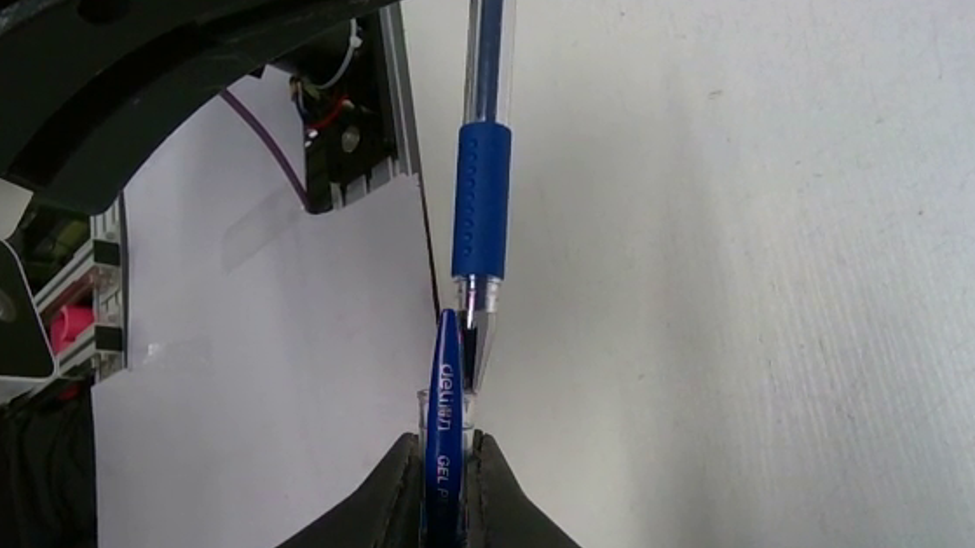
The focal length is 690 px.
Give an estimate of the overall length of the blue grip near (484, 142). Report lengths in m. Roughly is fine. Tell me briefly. The estimate for the length of the blue grip near (484, 142) is 0.03 m.
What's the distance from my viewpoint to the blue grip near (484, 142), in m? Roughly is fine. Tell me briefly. Relative to the camera, the blue grip near (484, 142) sits at a depth of 0.13 m.
